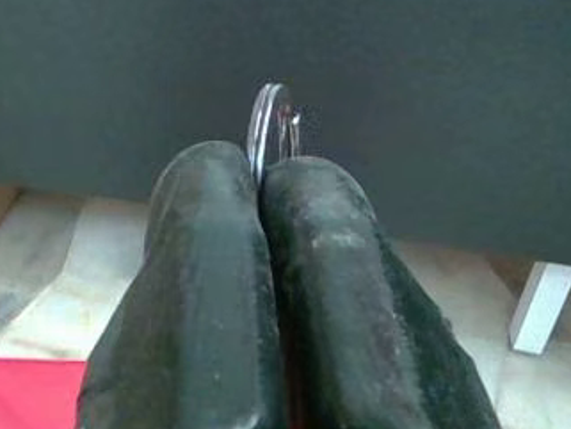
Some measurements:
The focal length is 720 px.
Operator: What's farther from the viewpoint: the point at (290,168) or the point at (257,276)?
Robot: The point at (290,168).
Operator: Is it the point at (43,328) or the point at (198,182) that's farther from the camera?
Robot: The point at (43,328).
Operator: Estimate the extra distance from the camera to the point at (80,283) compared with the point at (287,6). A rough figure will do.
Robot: Approximately 0.36 meters.
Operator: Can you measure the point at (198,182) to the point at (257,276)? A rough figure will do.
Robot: Approximately 0.02 meters.
